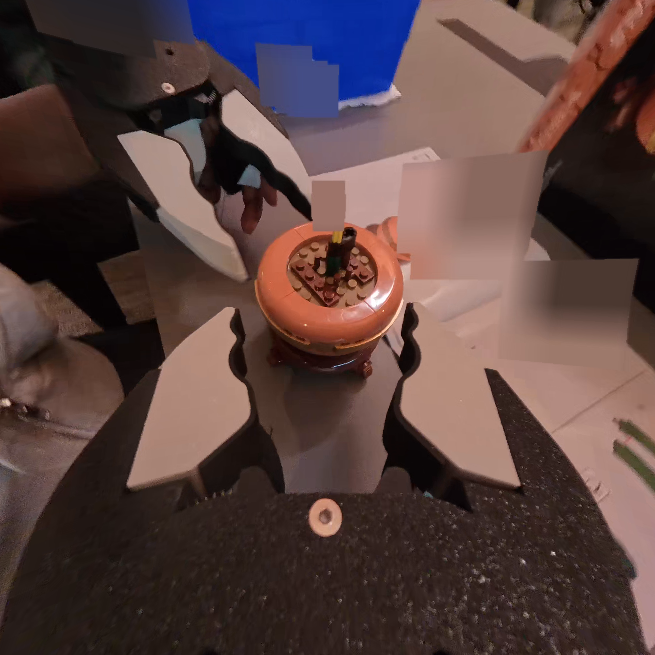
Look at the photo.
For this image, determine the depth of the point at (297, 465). About 6.6in.
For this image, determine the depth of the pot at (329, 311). About 5.2in.
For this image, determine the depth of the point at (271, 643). About 1.5in.
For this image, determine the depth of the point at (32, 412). About 6.8in.
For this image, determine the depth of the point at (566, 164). About 9.8in.
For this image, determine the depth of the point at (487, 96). About 15.2in.
